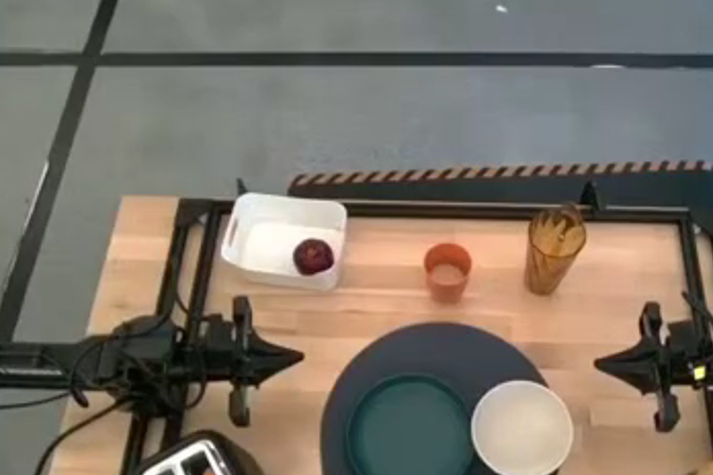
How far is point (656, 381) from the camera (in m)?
0.878
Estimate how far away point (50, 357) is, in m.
0.864
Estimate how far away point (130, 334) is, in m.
0.803
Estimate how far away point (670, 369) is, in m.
0.870
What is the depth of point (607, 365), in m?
0.899
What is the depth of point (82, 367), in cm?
85.7
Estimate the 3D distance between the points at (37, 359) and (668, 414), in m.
0.826
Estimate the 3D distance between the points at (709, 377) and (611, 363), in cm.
12.9
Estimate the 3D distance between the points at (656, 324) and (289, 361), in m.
0.521
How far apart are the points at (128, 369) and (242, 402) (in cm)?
15.2
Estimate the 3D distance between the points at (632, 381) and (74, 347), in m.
0.759
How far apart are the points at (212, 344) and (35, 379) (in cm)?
29.4
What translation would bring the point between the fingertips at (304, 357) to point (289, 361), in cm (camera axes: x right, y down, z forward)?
-1.7, 0.5, -1.4
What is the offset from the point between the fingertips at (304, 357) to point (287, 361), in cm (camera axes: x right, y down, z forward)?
-2.0, 0.5, -1.5
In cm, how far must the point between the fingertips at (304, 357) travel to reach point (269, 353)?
4.8
